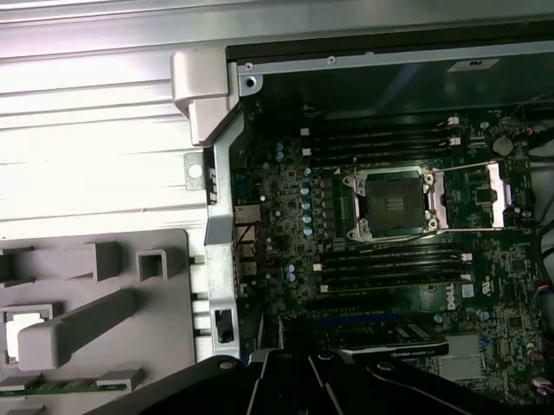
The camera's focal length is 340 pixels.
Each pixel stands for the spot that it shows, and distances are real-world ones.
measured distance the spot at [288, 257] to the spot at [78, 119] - 279 mm
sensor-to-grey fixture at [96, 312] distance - 295 mm
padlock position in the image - padlock not found
